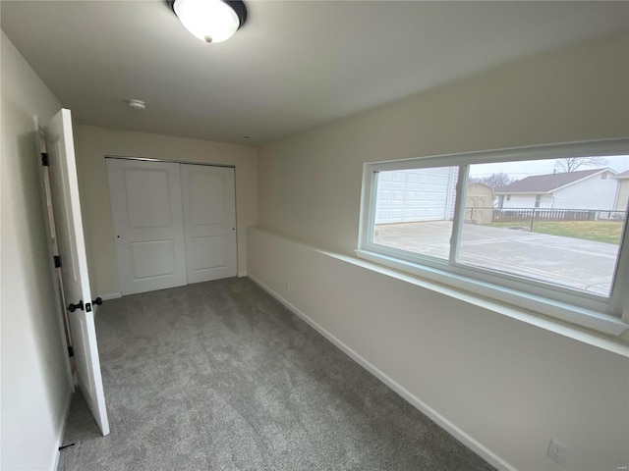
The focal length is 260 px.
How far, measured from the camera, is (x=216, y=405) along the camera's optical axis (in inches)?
71.5

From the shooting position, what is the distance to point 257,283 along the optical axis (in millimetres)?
4242

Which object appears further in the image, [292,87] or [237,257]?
[237,257]

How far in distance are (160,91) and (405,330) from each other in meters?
2.62

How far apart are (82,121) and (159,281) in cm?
225

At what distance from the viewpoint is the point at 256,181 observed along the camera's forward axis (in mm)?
4445

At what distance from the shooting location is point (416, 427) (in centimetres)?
169

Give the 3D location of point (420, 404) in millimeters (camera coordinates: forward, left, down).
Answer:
(1835, -759, 1217)

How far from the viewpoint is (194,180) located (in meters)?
3.93

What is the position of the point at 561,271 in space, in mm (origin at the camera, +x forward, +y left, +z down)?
(1412, -1366, 198)

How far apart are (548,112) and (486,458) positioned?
6.48 feet

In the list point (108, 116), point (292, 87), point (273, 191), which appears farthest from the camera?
point (273, 191)

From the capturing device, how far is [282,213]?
377 centimetres

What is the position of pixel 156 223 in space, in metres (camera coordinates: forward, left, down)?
(3.75, 2.31, -0.18)

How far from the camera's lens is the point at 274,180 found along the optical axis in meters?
3.89

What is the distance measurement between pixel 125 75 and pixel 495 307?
2759 millimetres

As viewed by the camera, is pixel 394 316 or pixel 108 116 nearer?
pixel 394 316

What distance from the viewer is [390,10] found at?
3.47 ft

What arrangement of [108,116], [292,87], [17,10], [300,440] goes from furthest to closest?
[108,116], [292,87], [300,440], [17,10]

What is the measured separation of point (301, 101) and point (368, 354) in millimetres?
2246

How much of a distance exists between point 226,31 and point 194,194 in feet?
10.5

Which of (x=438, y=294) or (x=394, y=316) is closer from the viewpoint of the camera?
(x=438, y=294)

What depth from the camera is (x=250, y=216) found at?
4.50 m
